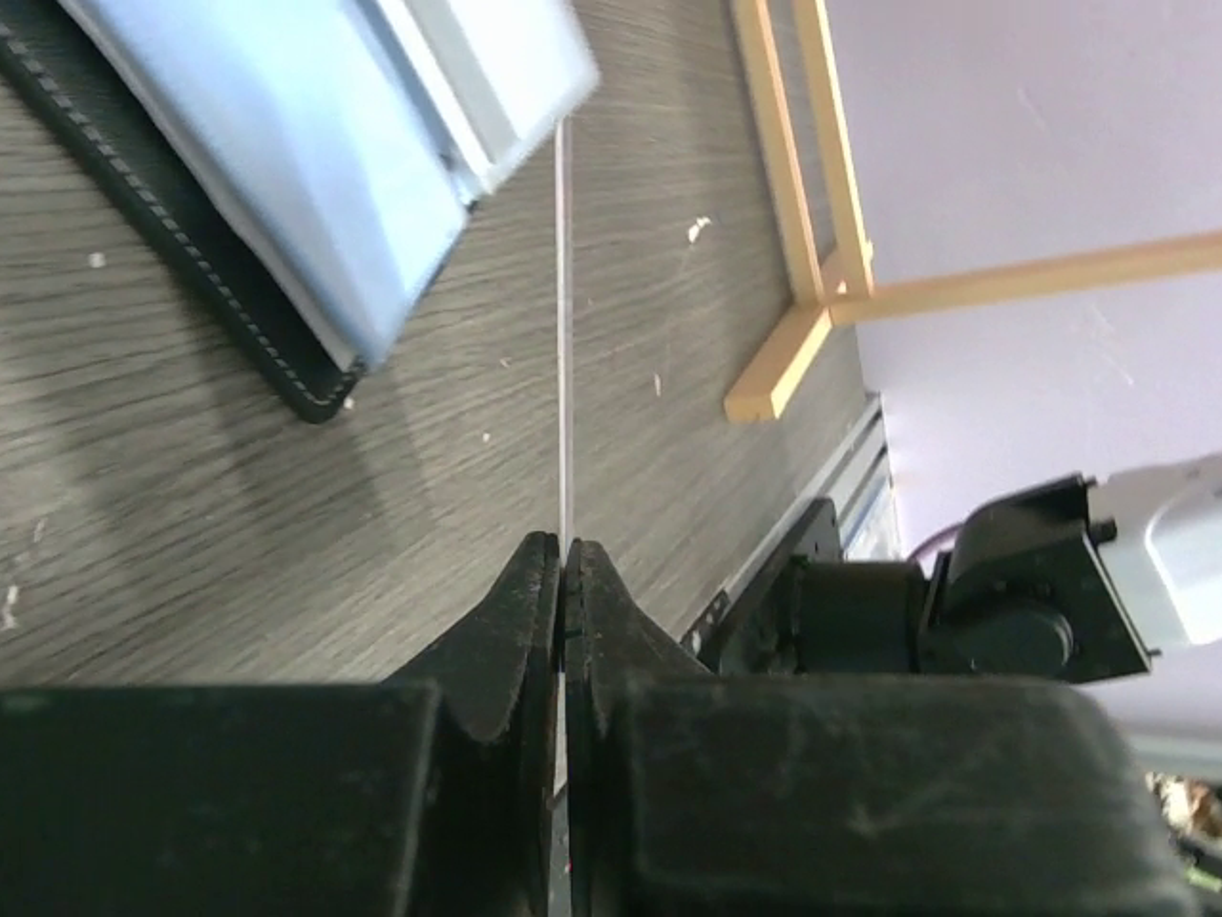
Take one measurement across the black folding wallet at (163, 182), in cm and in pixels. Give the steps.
Physical size ≈ 1.4 cm
Opposite edges: (127, 214), (184, 164)
Size in the image = √((184 - 127)² + (214 - 164)²) = 76 px
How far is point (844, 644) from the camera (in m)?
0.372
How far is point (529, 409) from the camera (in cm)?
24.4
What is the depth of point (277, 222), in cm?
15.6
